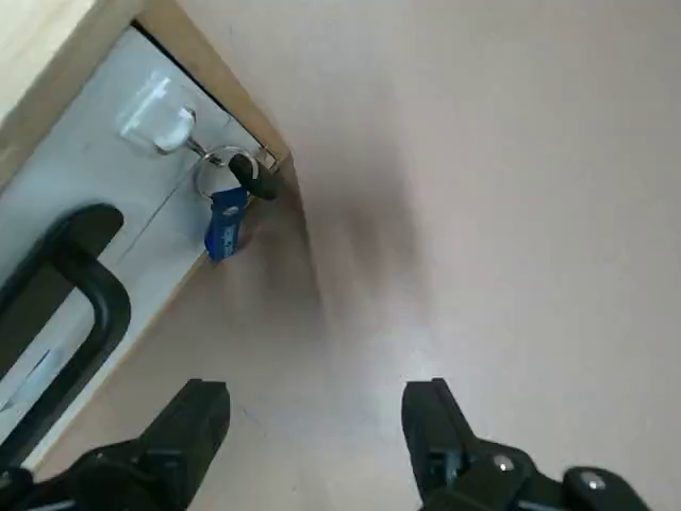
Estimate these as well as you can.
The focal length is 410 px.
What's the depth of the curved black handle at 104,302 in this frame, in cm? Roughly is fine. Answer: About 14 centimetres
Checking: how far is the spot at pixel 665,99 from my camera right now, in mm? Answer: About 284 millimetres
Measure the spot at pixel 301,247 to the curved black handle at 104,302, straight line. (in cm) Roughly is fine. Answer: About 17 centimetres
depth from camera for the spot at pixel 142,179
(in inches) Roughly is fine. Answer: About 6 inches
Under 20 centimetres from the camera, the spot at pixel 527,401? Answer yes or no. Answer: No
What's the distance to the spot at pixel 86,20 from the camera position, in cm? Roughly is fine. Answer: About 9 centimetres
